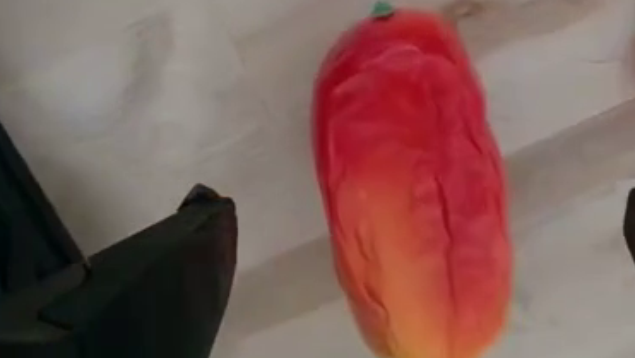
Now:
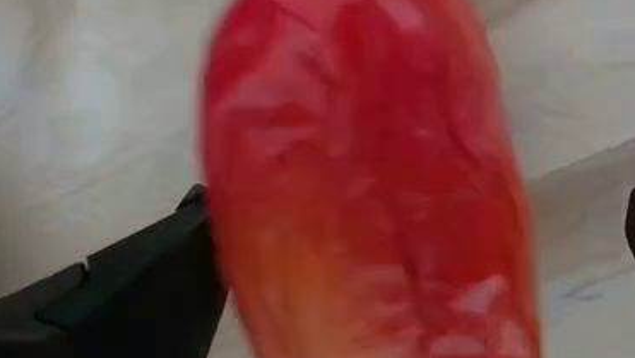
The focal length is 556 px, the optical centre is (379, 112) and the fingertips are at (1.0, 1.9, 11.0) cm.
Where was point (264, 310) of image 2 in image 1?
[357, 237]
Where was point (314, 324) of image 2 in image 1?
[387, 244]
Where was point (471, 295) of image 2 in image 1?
[477, 223]
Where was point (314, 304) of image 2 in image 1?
[388, 231]
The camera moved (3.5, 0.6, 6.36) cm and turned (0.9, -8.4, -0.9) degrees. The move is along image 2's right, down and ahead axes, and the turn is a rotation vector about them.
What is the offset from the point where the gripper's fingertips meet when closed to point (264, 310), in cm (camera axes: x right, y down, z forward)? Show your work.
Same point in image 1: (357, 237)
Lens distortion: small
Without the rotation = (357, 237) rotated by (-0.9, 8.4, 0.9) degrees = (437, 247)
Parallax in x = 437 − 264 = 173 px
Pixels from centre = 437 − 379 = 58 px
Depth = (focal length × move right − pixels from centre × move ahead) ÷ parallax = (556 × 3.5 − 58 × 6.36) ÷ 173 = (1946 − 368.88) ÷ 173 = 1577.12 ÷ 173 = 9.1 cm
Right of the camera = (x − centre x) × depth ÷ focal length = (264 − 379) × 9.1 ÷ 556 = -1.9 cm
Down from the camera = (y − centre y) × depth ÷ focal length = (310 − 112) × 9.1 ÷ 556 = 3.2 cm
From the fingertips = (right, down, depth) − fingertips = (-1.9, 3.2, 9.1) − (1.0, 1.9, 11.0) = (-2.9, 1.3, -1.9) cm
Between the fingers? maybe
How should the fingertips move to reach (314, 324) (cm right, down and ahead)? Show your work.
Same point in image 1: (387, 244)
Lens distortion: small
Without the rotation = (387, 244) rotated by (-0.9, 8.4, 0.9) degrees = (467, 256)
Parallax in x = 467 − 314 = 153 px
Pixels from centre = 467 − 379 = 88 px
Depth = (focal length × move right − pixels from centre × move ahead) ÷ parallax = (556 × 3.5 − 88 × 6.36) ÷ 153 = (1946 − 559.68) ÷ 153 = 1386.32 ÷ 153 = 9.1 cm
Right of the camera = (x − centre x) × depth ÷ focal length = (314 − 379) × 9.1 ÷ 556 = -1.1 cm
Down from the camera = (y − centre y) × depth ÷ focal length = (324 − 112) × 9.1 ÷ 556 = 3.5 cm
From the fingertips = (right, down, depth) − fingertips = (-1.1, 3.5, 9.1) − (1.0, 1.9, 11.0) = (-2.1, 1.6, -1.9) cm
Between the fingers? maybe
